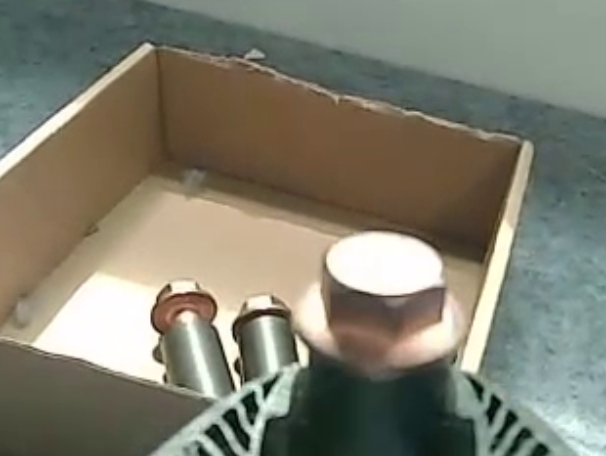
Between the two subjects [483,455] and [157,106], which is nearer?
[483,455]

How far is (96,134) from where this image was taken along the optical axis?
319mm

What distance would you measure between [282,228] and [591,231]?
0.131 m

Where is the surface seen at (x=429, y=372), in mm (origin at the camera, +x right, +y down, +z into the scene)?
(15, 18, 106)

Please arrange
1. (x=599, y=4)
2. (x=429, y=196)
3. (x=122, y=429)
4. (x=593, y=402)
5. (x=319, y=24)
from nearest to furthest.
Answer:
(x=122, y=429) < (x=593, y=402) < (x=429, y=196) < (x=599, y=4) < (x=319, y=24)

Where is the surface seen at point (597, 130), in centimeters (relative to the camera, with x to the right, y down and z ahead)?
(14.9, -5.0, 43.3)

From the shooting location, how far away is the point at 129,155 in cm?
34.6

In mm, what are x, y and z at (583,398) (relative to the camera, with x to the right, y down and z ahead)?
(94, 57, 287)

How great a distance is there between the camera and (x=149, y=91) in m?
0.347

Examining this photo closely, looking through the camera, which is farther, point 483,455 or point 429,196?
point 429,196

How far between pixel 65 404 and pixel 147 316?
2.68 inches

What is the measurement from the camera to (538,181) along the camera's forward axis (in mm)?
391

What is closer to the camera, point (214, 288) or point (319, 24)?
point (214, 288)

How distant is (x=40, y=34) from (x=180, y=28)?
0.069 m

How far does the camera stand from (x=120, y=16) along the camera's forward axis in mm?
482

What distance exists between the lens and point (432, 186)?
33.9 centimetres

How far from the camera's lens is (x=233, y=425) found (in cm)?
11.2

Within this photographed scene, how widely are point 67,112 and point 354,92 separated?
17.4cm

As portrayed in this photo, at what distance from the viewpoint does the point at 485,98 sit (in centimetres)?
45.0

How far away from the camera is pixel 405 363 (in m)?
0.104

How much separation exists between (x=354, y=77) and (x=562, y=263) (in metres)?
0.163

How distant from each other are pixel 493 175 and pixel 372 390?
23.3 centimetres

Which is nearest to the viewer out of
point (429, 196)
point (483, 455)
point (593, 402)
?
point (483, 455)
